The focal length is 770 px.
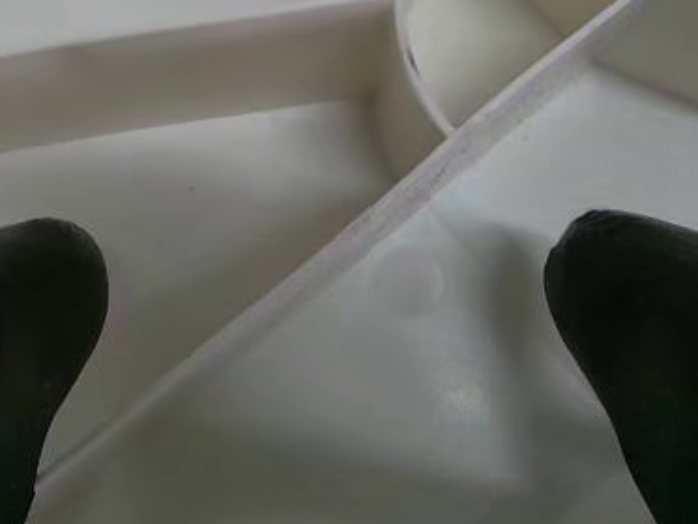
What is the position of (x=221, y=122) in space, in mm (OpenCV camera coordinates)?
(-23, -25, 132)

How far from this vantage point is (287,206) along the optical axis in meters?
0.120

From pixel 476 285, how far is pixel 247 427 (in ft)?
0.129

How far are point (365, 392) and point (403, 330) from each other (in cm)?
1.1

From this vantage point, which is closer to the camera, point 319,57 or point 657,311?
point 657,311

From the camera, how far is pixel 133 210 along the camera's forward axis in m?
0.122

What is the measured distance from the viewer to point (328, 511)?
0.113 m

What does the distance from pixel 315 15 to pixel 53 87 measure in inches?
1.71

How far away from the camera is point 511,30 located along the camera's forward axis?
0.130 m

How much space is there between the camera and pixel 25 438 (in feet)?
0.252

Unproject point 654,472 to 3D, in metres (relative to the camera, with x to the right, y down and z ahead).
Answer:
(0.031, 0.022, 0.085)

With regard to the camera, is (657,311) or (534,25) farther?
(534,25)

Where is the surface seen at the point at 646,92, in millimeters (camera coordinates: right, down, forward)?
(49, -28, 130)

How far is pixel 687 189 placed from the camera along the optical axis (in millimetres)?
132

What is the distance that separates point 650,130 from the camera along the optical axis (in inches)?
5.16

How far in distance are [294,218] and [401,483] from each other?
42 millimetres

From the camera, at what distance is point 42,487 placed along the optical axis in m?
0.098

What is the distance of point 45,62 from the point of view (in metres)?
0.114

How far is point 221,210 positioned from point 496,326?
0.152 feet

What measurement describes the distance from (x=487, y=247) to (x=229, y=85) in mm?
49
